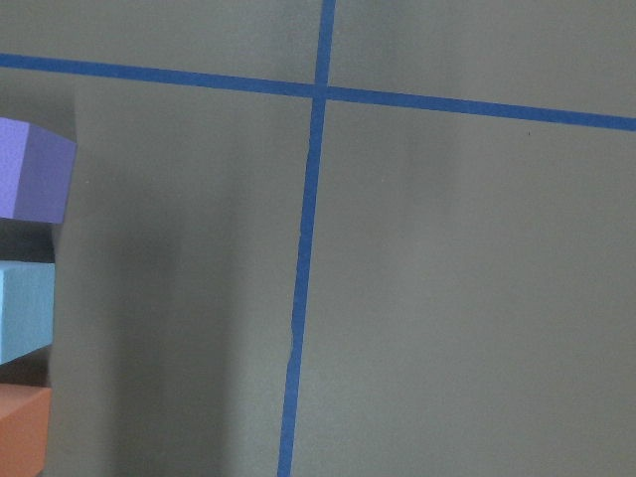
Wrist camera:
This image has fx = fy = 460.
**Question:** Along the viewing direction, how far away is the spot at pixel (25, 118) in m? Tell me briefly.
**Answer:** Roughly 0.339 m.

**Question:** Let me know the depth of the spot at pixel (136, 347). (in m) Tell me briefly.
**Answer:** The depth is 0.342 m.

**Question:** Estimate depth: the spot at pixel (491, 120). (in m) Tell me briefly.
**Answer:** That's 0.353 m.

